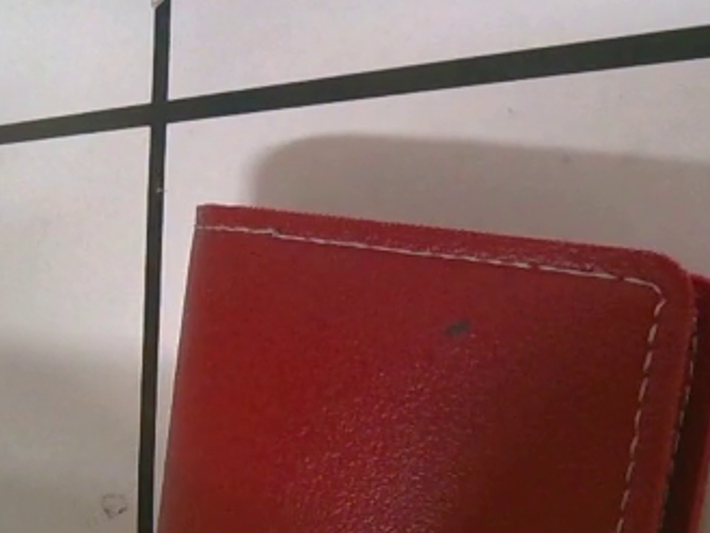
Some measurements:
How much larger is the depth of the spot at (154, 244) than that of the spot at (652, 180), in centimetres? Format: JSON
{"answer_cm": 4.9}
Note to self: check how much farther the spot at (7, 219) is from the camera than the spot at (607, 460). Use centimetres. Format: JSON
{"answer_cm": 9.1}
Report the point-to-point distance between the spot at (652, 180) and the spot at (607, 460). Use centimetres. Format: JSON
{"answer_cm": 3.7}
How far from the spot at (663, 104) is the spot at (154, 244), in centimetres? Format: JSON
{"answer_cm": 8.9}
